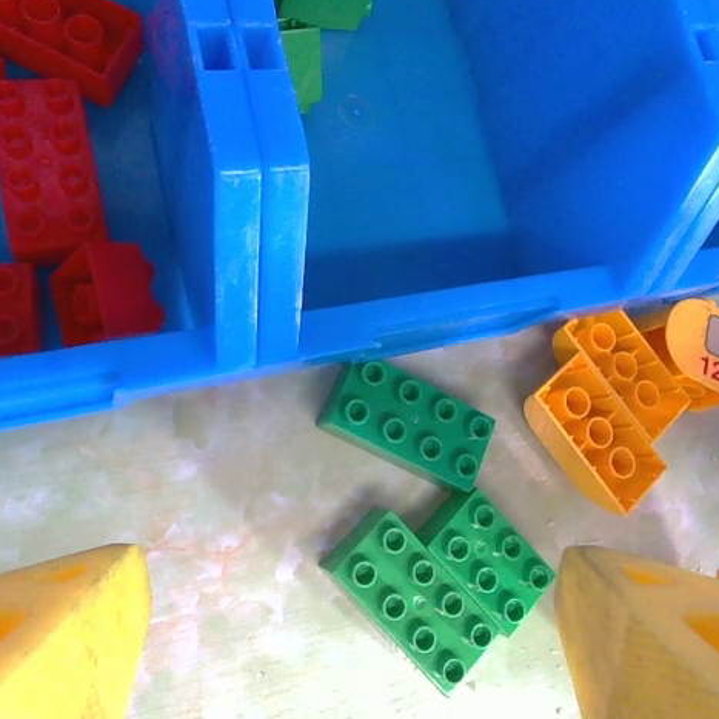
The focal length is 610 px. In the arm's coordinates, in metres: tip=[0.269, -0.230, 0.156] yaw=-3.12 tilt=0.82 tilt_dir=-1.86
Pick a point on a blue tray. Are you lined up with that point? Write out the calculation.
Blue tray: pixel (245, 210)
Spot straight below the gripper: (237, 519)
Gap right in the image ≈ -0.016 m
Gap up in the image ≈ 0.072 m
Image right, in the arm's axes = (cos(yaw), sin(yaw)) = (cos(-3.12), sin(-3.12)) = (-1.000, -0.022)
Image up, in the arm's axes = (-sin(yaw), cos(yaw)) = (0.022, -1.000)
Move = gap right * image right + gap up * image up = -0.016 * (-1.000, -0.022) + 0.072 * (0.022, -1.000) = (0.018, -0.072) m
Target = tip + move = (0.269, -0.230) + (0.018, -0.072) = (0.287, -0.302) m
Length of the move = sqrt(0.018^2 + (-0.072)^2) = 0.074 m
Lined up (within 0.02 m)? 0.074 >= 0.02, so no
